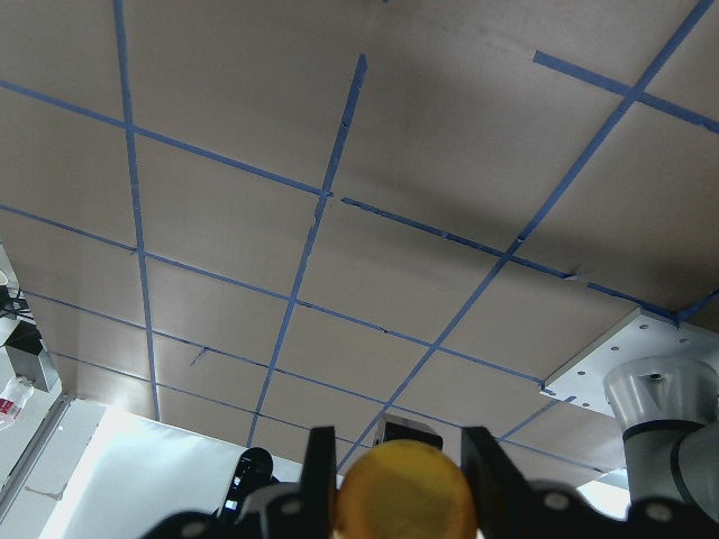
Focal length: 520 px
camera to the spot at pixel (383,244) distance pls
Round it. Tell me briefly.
It's roughly 68 cm from the lens.
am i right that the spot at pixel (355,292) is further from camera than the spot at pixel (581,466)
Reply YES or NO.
NO
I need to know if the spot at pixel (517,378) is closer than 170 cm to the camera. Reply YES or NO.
YES
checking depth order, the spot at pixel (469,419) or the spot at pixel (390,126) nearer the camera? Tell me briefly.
The spot at pixel (390,126) is nearer the lens.
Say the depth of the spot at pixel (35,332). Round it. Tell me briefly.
125 cm, roughly.
